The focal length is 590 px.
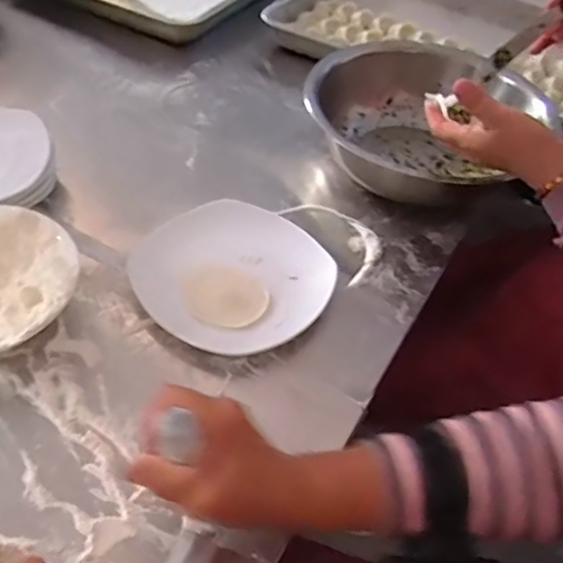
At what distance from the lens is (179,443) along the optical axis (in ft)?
1.119

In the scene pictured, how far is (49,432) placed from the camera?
1.491ft

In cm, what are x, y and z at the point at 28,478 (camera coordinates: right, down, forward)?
(-18.9, 14.8, 42.8)

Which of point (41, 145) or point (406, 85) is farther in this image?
point (406, 85)

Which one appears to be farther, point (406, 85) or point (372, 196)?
point (406, 85)

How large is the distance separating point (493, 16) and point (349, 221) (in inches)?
27.88

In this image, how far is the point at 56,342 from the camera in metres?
0.514

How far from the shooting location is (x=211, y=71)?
0.876 metres

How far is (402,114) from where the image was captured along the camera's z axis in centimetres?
82.2

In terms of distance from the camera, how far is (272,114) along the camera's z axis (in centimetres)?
82.7

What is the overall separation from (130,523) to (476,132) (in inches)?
17.83

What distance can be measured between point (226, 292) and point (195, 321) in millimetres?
41

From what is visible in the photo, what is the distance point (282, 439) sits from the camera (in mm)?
489

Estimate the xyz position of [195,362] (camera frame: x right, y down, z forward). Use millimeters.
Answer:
(-78, 73, 525)

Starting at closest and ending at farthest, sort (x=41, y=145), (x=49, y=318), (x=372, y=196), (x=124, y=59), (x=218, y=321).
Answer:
(x=49, y=318), (x=218, y=321), (x=41, y=145), (x=372, y=196), (x=124, y=59)

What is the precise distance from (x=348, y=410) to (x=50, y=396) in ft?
0.821

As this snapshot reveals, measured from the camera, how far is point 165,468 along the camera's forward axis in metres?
0.345

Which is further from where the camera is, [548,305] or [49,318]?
[548,305]

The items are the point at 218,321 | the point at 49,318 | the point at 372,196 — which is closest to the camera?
the point at 49,318

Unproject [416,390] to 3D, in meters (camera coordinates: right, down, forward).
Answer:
(0.163, 0.133, 0.720)

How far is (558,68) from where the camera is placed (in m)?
0.932

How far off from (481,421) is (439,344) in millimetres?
307

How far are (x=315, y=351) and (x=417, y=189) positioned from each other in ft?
0.717
